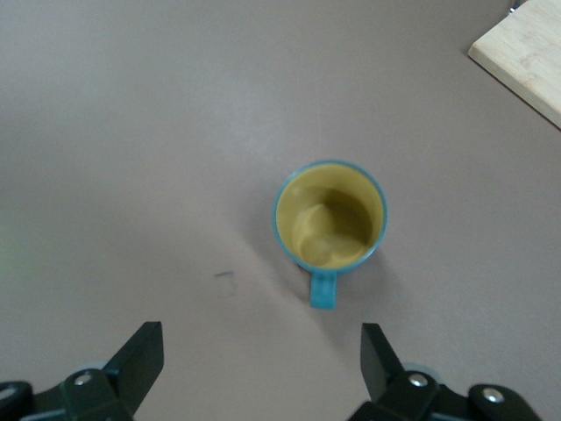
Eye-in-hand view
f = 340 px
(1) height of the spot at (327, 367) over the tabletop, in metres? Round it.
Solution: 0.00
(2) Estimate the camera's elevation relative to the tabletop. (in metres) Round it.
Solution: 0.33
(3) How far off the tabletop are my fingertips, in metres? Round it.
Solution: 0.16
